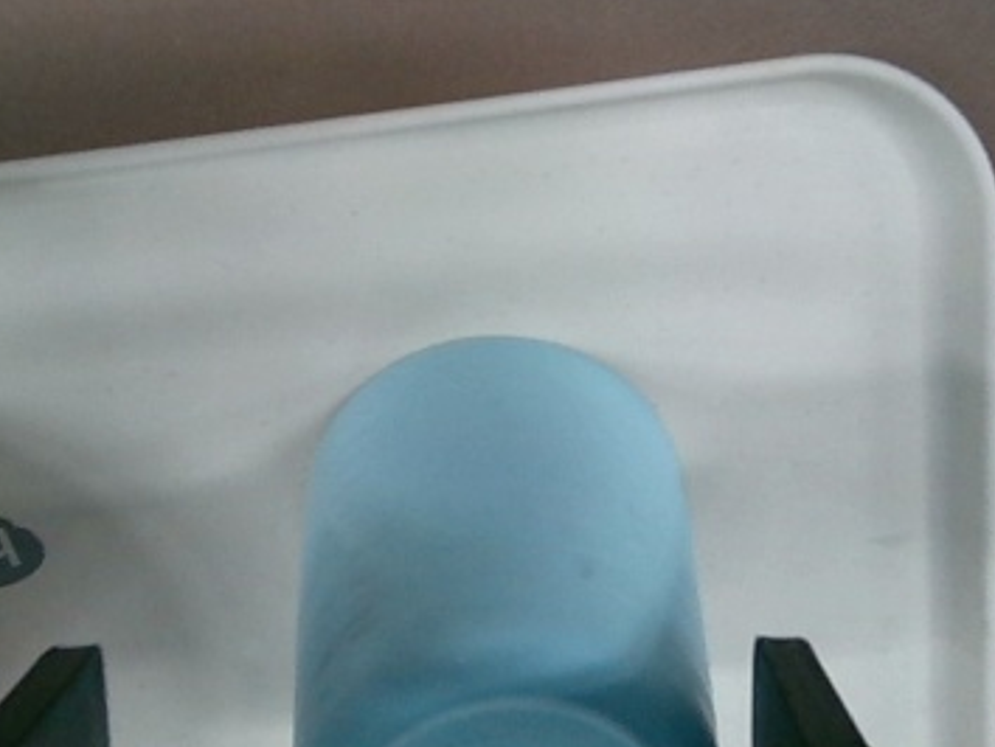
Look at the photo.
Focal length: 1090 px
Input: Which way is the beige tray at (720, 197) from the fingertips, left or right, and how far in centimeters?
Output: right 5.0 centimeters
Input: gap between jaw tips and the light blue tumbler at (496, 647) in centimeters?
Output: 3.7 centimeters
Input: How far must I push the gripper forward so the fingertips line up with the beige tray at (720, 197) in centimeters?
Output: 4.3 centimeters
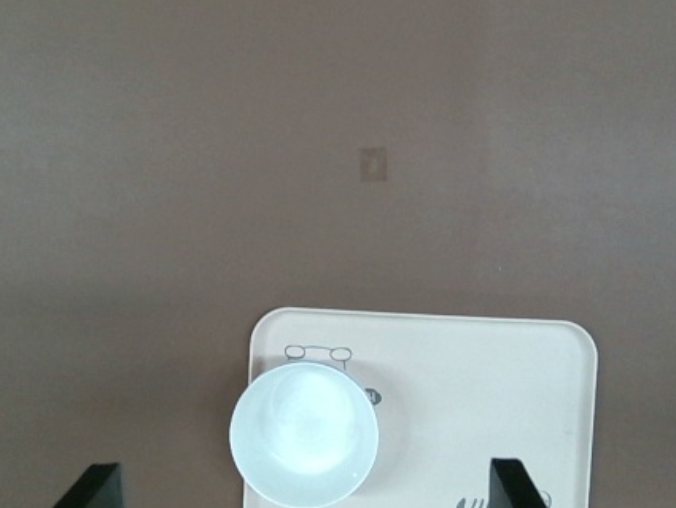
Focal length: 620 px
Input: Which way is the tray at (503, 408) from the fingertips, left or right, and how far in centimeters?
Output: right 14.8 centimeters
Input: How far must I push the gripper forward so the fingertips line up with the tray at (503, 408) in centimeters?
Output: 37.6 centimeters
